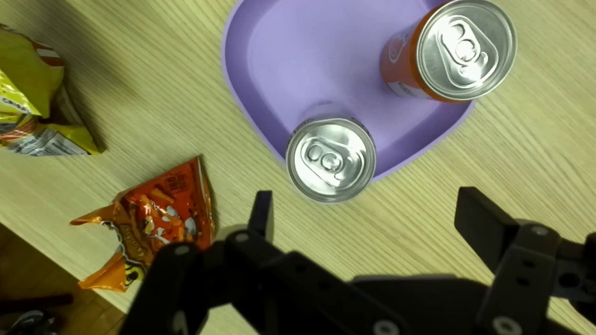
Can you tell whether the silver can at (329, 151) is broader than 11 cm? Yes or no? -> no
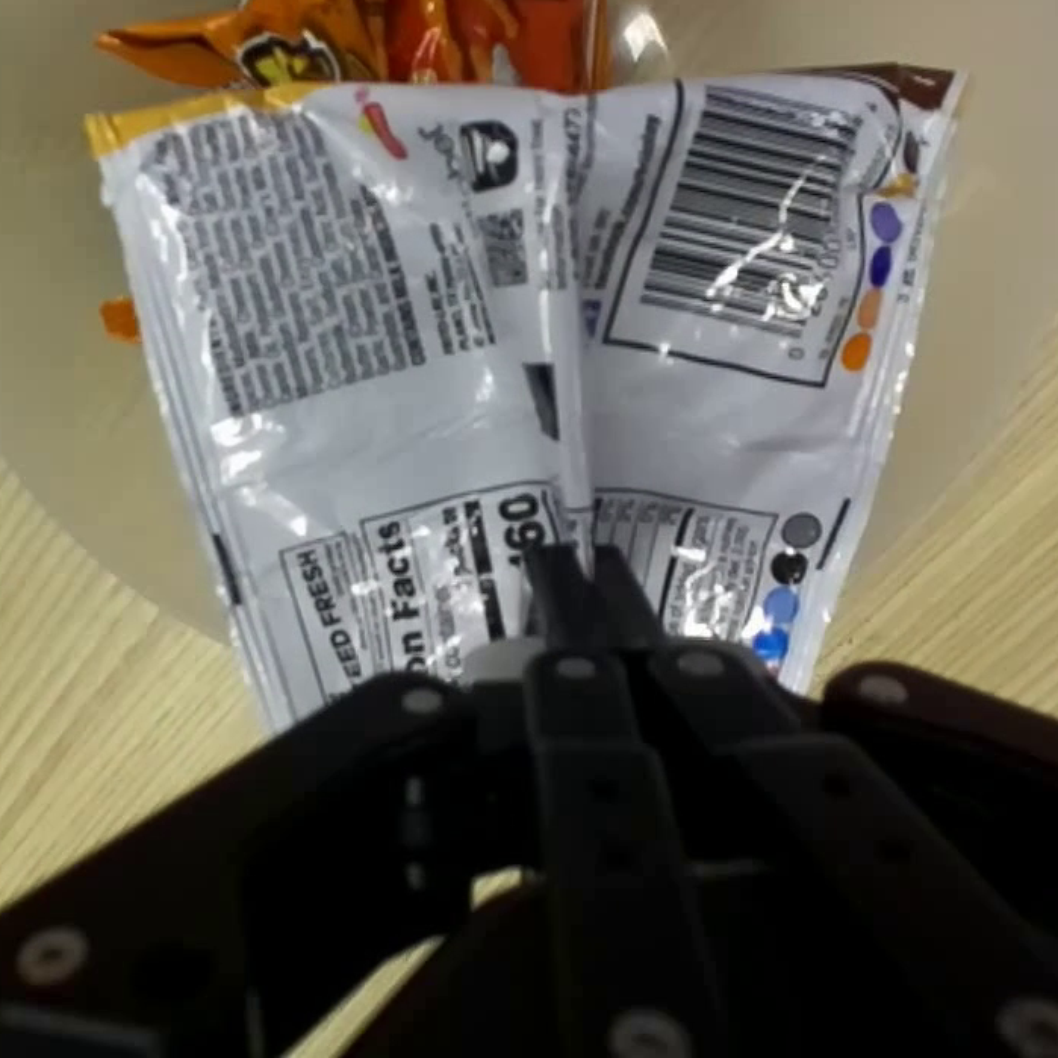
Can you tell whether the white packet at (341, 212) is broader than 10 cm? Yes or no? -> no
